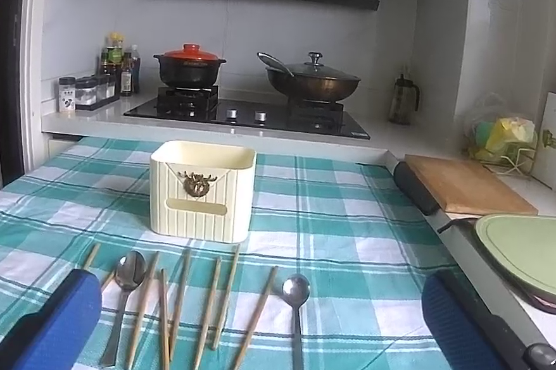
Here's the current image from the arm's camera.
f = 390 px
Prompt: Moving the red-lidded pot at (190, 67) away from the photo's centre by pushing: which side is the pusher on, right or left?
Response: right

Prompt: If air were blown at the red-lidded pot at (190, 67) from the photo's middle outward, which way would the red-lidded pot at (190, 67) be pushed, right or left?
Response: left

